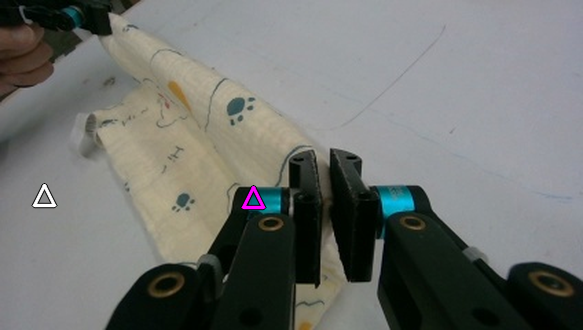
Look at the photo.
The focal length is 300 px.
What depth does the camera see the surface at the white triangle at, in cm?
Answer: About 27.3 cm.
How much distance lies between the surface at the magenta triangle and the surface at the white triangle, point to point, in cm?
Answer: Approximately 28.8 cm.
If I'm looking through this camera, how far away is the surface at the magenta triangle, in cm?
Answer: 8.5 cm or so.
